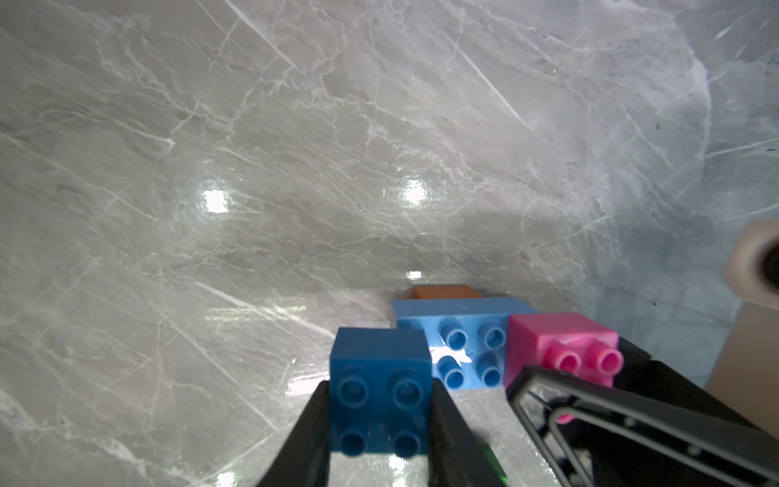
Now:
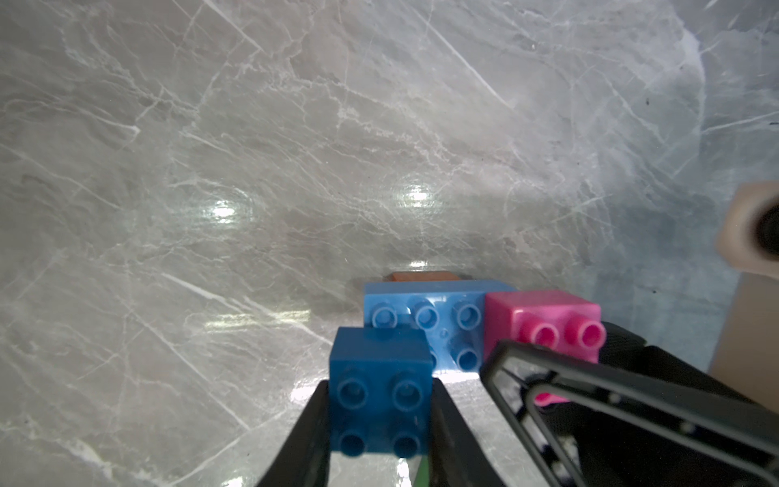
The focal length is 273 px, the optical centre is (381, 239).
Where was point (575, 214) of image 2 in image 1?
[586, 231]
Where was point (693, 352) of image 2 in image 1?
[686, 359]
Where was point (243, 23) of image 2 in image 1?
[278, 39]
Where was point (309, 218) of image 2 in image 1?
[338, 231]
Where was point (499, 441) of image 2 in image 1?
[508, 440]
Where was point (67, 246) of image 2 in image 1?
[102, 255]
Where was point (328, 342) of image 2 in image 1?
hidden
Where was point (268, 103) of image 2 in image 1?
[300, 119]
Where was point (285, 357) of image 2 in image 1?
[312, 362]
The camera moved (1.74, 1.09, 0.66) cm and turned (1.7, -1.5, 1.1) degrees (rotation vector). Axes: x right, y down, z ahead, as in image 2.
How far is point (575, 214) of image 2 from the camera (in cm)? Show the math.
Match in image 1: (586, 231)
Lens distortion: small
Without the rotation = (586, 231) rotated by (-1.7, 1.5, -1.1) degrees = (597, 235)
Shift in x = 597 - 575 = 22 px
Pixels from centre = 597 - 381 = 216 px
Depth = (focal length · move right - pixels from centre · move ahead) / shift = (273 · 1.74 - 216 · 0.66) / 22 = (475.02 - 142.56) / 22 = 332.46 / 22 = 15.1 cm
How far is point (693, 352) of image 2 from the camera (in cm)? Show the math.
Match in image 1: (686, 359)
Lens distortion: small
Without the rotation = (686, 359) rotated by (-1.7, 1.5, -1.1) degrees = (709, 366)
Shift in x = 709 - 693 = 16 px
Pixels from centre = 709 - 381 = 328 px
Depth = (focal length · move right - pixels from centre · move ahead) / shift = (273 · 1.74 - 328 · 0.66) / 16 = (475.02 - 216.48) / 16 = 258.54 / 16 = 16.2 cm
